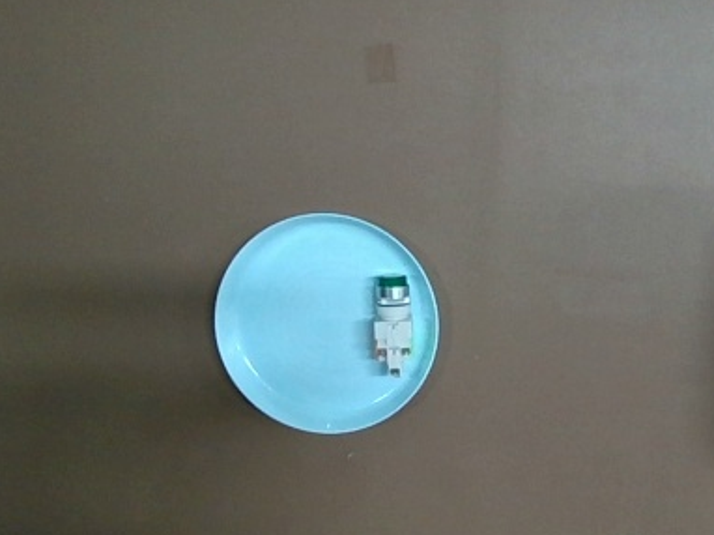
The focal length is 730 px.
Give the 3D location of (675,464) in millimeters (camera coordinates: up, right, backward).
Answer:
(-171, 275, -594)

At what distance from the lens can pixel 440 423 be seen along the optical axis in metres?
0.619

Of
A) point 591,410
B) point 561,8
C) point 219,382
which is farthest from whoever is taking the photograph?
point 219,382

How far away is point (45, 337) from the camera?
2.160 feet

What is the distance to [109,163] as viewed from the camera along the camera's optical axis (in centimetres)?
62.9

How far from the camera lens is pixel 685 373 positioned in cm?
58.3

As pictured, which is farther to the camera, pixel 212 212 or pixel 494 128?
pixel 212 212

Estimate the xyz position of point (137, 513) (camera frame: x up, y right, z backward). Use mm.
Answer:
(-220, -195, -669)

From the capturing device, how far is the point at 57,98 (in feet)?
2.061

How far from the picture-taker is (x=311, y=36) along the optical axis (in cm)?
59.2

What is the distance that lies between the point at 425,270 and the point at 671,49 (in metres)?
0.266

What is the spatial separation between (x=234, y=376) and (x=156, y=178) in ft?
0.580

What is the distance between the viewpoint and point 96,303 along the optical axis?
64.8 centimetres

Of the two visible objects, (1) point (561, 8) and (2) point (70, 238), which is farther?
(2) point (70, 238)

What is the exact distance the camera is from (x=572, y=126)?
0.571 m

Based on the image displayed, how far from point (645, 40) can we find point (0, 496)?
0.682 metres

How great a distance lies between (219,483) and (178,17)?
39.5cm

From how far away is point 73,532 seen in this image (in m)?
0.680

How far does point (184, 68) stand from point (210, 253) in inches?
5.96

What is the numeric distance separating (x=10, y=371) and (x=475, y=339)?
406 mm

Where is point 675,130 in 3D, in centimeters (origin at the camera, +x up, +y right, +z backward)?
(11.1, 25.7, -55.9)

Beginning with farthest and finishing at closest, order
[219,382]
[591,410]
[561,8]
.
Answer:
[219,382]
[591,410]
[561,8]

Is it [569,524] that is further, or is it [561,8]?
[569,524]
